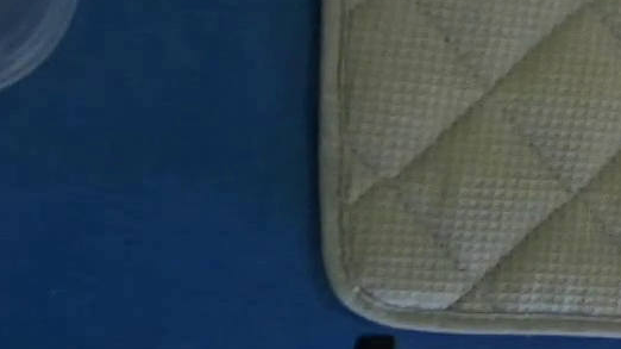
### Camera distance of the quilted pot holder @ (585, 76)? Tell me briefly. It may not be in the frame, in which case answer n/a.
About 32.9 cm from the camera.

